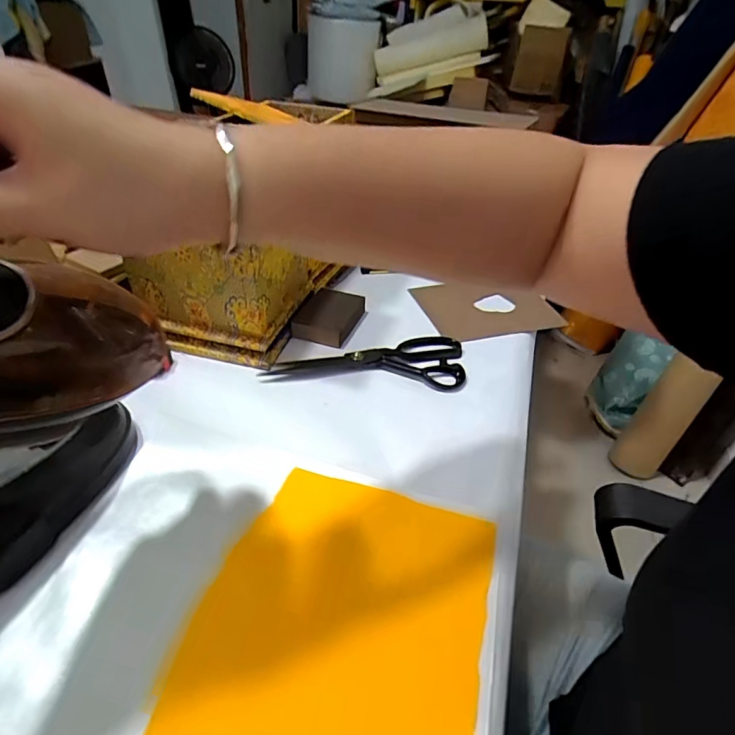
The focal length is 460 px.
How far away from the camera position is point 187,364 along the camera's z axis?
21.95 inches

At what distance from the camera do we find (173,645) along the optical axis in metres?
0.332

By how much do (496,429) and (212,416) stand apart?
0.297 meters

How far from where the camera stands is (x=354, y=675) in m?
0.321

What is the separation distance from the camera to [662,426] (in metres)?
1.277

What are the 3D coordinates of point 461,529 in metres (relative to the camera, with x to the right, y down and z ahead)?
(0.081, 0.140, 0.399)

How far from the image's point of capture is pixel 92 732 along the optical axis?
0.285 meters

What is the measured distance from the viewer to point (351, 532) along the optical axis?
391mm

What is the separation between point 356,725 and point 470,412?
0.307 meters

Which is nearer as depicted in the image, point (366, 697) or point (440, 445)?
point (366, 697)

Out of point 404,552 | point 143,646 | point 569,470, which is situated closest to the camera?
point 143,646

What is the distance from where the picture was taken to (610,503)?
1.969 ft

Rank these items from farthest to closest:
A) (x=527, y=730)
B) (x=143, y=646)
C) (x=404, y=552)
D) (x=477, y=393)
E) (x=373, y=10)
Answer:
(x=373, y=10) → (x=477, y=393) → (x=527, y=730) → (x=404, y=552) → (x=143, y=646)

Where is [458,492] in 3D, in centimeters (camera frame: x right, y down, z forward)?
(8.3, 11.5, 42.5)

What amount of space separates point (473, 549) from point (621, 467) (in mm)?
1193

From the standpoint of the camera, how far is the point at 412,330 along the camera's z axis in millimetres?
659

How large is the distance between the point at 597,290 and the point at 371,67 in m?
2.430

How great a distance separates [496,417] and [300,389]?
0.731ft

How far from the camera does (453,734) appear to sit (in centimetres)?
29.7

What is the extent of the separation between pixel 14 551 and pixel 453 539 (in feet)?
1.121

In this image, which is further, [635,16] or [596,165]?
[635,16]

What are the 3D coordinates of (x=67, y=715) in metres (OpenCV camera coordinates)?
(-0.189, 0.219, 0.289)

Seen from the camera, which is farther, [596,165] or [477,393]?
[477,393]
